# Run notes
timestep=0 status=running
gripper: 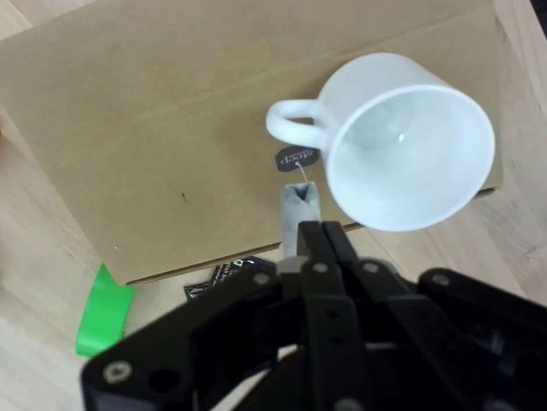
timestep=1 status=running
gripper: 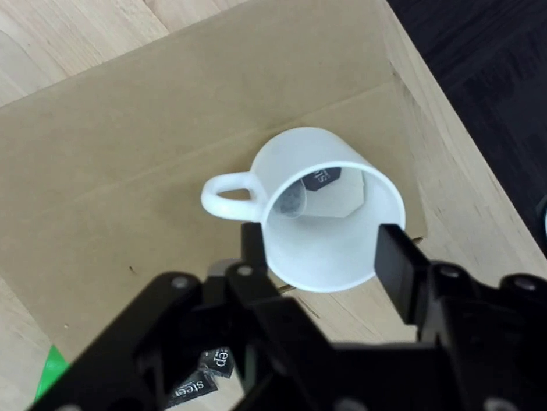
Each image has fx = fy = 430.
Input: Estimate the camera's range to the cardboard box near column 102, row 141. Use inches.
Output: 11.1
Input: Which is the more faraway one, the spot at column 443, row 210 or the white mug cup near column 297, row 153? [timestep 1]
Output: spot at column 443, row 210
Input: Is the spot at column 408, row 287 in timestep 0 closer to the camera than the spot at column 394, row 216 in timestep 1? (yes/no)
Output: yes
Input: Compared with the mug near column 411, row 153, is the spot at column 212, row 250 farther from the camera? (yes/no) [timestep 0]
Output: yes
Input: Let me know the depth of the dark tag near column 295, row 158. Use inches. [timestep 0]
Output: 12.0
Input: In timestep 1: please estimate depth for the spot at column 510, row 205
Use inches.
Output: 17.6
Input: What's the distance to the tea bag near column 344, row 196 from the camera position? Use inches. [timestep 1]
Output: 11.2
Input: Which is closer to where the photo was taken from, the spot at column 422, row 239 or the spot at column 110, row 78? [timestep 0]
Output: spot at column 110, row 78
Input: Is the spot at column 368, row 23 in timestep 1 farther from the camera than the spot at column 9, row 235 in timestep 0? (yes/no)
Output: no
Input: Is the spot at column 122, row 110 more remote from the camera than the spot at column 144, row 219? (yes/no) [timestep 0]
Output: no
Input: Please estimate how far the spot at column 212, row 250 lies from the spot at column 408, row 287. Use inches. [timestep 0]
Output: 9.4
